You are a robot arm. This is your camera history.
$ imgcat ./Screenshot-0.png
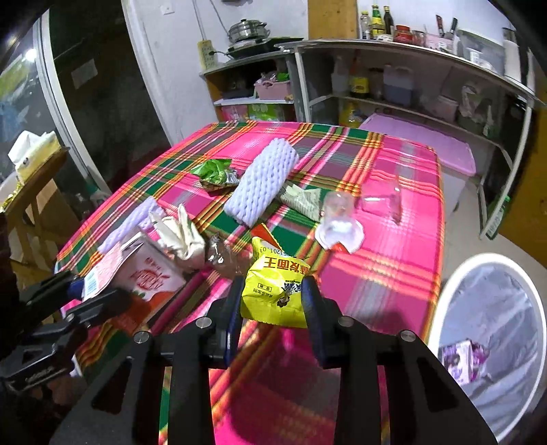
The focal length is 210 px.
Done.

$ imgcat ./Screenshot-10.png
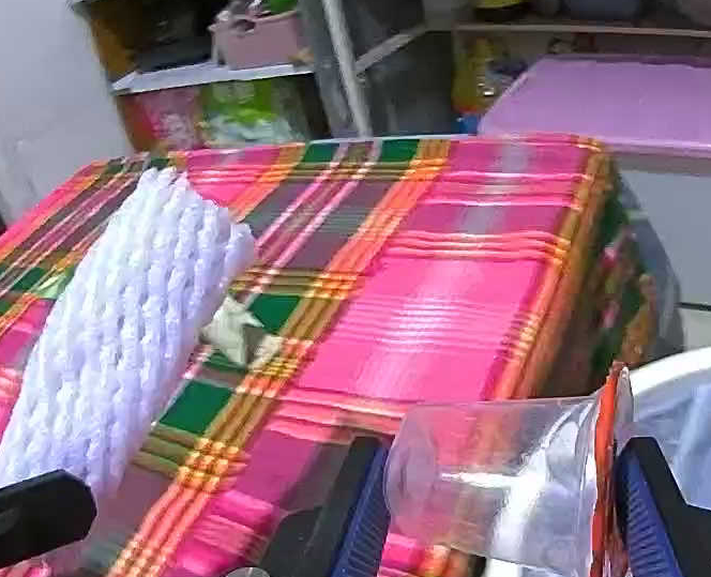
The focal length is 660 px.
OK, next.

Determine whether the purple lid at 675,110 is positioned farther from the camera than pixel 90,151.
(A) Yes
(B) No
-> (B) No
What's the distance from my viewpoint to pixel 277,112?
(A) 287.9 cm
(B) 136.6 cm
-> (B) 136.6 cm
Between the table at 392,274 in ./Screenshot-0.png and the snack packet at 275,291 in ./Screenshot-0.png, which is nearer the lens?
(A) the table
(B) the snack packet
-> (B) the snack packet
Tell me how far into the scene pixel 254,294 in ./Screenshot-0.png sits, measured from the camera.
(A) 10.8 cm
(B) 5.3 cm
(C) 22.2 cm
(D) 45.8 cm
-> (A) 10.8 cm
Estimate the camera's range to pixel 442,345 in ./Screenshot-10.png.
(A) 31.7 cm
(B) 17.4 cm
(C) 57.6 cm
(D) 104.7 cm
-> (A) 31.7 cm
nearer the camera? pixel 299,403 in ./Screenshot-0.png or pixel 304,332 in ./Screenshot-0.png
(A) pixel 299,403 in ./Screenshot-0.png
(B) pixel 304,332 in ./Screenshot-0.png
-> (A) pixel 299,403 in ./Screenshot-0.png
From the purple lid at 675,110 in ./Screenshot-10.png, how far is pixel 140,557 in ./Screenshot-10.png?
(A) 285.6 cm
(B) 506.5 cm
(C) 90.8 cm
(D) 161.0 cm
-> (C) 90.8 cm
